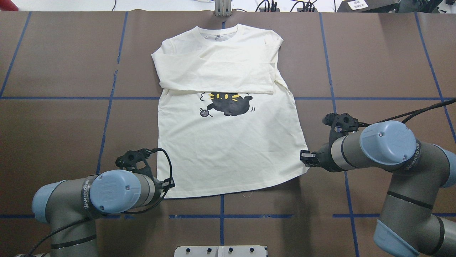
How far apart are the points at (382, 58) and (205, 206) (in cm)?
86.7
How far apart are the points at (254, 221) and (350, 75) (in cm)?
64.0
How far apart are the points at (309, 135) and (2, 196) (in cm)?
99.2
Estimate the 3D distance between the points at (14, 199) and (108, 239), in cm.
32.3
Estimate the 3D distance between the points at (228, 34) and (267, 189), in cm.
61.3
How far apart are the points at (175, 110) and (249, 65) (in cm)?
32.5
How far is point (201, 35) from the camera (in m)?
0.99
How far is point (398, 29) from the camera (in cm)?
102.3
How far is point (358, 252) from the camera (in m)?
0.73
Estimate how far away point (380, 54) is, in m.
0.98
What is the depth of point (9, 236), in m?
0.73
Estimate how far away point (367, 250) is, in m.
0.73
